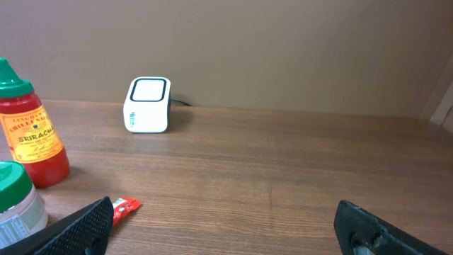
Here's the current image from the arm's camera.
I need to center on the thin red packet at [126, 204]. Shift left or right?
left
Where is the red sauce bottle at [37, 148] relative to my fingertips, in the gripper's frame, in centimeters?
left by 25.6, down by 8.4 and forward by 19.6
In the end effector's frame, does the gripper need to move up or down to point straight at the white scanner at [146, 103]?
down
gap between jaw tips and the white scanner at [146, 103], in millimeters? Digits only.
422
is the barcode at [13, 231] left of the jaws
Yes
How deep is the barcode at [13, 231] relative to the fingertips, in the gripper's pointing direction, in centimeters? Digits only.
9.7
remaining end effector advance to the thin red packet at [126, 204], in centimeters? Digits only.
16.3
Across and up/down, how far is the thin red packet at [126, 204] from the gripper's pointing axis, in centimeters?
left by 13.2 and down by 15.0
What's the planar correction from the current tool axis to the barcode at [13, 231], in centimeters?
left by 22.0 and down by 12.6
